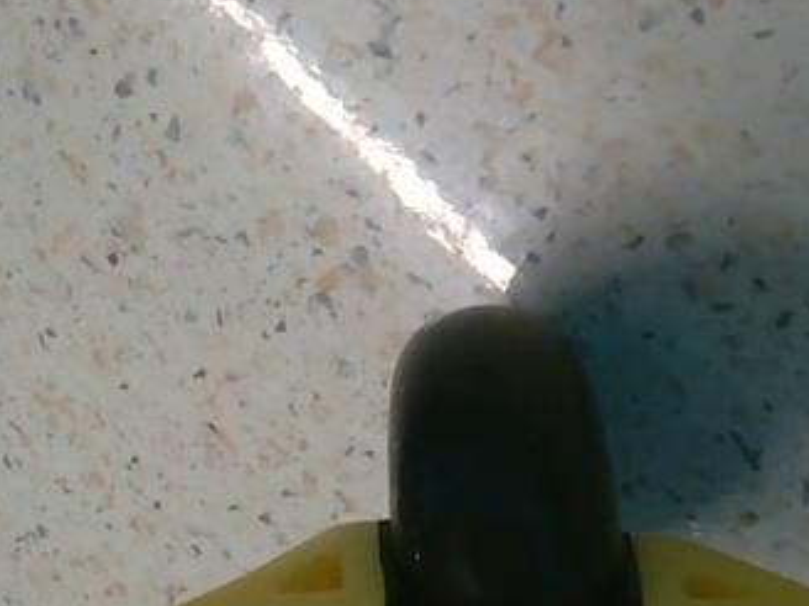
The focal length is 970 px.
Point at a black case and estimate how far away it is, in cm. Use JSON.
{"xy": [506, 523], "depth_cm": 7.8}
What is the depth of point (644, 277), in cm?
11.3
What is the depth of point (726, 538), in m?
0.119
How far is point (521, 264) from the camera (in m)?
0.119
